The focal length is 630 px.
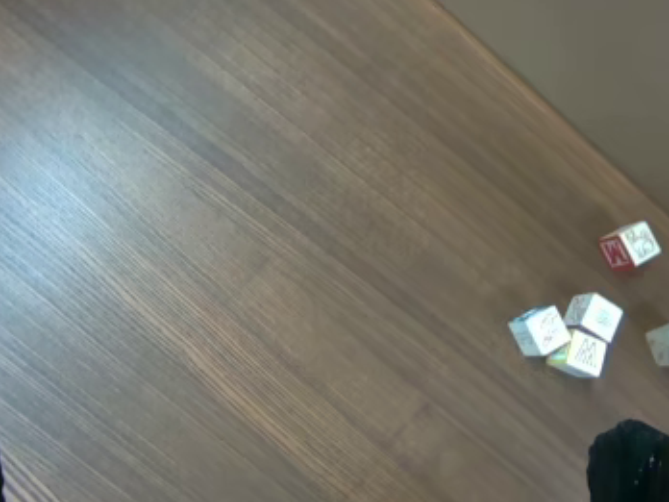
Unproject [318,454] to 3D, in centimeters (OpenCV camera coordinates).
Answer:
(-1.3, 15.1, 46.7)

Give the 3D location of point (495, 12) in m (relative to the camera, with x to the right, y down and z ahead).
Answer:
(0.141, -0.210, 0.549)

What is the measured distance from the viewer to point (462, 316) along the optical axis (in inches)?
20.38

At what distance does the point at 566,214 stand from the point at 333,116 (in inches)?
8.87

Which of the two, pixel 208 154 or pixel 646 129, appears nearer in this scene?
pixel 208 154

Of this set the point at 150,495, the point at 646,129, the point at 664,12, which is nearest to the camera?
the point at 150,495

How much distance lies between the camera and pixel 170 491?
437 millimetres

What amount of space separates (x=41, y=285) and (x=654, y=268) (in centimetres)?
51.8

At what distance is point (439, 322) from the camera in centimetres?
51.2

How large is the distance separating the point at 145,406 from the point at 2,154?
215mm

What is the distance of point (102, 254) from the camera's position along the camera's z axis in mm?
456

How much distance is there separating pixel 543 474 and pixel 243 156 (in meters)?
0.349

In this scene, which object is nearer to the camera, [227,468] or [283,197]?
[227,468]

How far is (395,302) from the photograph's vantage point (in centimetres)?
50.6

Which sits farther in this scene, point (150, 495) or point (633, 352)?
point (633, 352)

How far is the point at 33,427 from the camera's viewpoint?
423 mm

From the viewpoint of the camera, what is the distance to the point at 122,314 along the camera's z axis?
452mm

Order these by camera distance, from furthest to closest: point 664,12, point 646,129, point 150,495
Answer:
point 646,129
point 664,12
point 150,495

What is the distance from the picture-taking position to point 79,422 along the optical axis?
1.413ft

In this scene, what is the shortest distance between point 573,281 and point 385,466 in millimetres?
229

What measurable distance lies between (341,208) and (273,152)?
0.071 meters

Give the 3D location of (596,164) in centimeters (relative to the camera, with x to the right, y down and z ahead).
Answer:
(24.1, -8.0, 58.2)

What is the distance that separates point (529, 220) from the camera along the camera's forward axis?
1.812 ft
